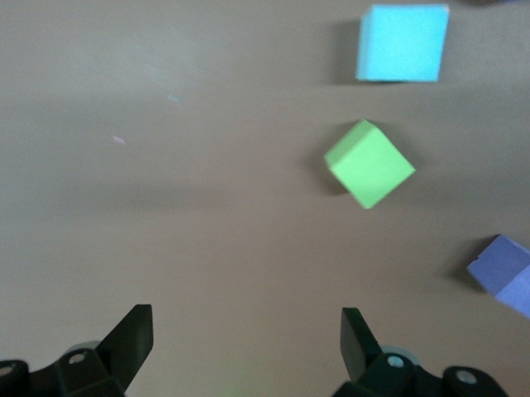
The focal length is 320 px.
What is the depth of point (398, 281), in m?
0.429
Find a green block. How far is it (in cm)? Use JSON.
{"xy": [363, 160], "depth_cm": 31.5}
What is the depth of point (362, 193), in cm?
32.7
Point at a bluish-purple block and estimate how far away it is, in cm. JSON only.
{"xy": [501, 268], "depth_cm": 36.8}
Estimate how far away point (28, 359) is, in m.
0.543
